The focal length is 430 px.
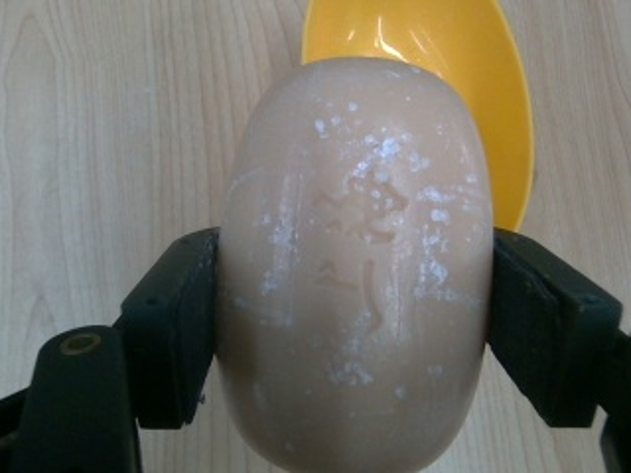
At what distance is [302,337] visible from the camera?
0.07 m

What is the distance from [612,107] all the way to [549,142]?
3.8cm

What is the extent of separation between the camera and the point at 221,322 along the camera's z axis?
81 millimetres

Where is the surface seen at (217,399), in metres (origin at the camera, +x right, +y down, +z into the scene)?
(-0.041, 0.069, 0.181)

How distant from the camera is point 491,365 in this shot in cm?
19.0

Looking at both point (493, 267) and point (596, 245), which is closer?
point (493, 267)

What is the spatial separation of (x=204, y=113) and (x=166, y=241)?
6.0cm

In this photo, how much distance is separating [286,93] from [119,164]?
0.445 feet

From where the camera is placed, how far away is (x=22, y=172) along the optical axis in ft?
0.61

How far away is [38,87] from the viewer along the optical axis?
0.19m

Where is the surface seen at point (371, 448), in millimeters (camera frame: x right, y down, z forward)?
(10, 36, 73)

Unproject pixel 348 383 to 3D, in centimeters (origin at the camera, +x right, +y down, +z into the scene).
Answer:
(0.5, 2.4, 7.0)

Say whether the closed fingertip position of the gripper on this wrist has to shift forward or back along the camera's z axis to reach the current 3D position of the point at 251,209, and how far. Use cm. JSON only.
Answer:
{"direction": "back", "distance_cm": 3.6}

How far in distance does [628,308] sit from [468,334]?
16.6cm

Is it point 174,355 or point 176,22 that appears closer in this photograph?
point 174,355

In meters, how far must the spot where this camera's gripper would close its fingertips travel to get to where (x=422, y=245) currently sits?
0.04

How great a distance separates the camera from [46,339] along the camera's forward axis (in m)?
0.18

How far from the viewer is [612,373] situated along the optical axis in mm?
67

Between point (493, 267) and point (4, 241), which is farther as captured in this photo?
point (4, 241)

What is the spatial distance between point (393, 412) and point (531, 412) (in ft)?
0.49

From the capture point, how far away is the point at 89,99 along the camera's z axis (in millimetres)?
193

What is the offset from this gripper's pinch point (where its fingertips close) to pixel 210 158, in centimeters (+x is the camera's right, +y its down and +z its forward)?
(-5.6, -4.1, 8.0)

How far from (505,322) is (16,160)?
0.20m

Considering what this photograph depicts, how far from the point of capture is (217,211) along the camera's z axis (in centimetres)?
19.0

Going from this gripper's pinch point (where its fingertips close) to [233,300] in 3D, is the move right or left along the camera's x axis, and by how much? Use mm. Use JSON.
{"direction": "left", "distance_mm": 23}
